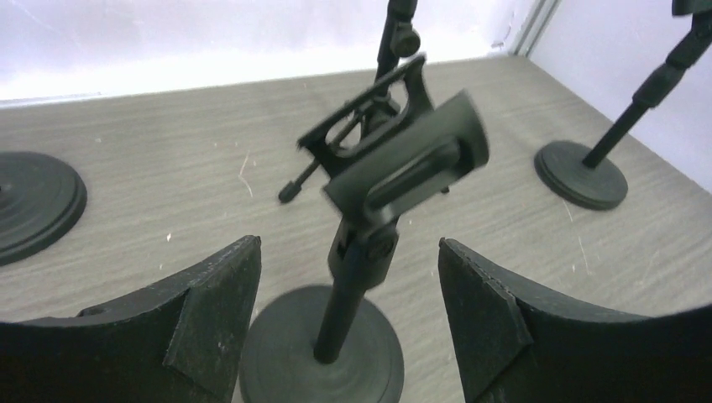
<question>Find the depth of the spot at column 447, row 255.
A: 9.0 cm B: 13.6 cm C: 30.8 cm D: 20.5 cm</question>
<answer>B</answer>
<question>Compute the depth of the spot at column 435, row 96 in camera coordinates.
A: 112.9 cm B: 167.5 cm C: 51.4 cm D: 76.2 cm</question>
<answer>C</answer>
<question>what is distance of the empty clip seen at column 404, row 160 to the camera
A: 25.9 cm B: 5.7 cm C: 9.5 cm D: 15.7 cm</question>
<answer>C</answer>
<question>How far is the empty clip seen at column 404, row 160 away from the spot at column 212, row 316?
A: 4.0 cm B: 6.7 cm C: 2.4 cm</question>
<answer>B</answer>
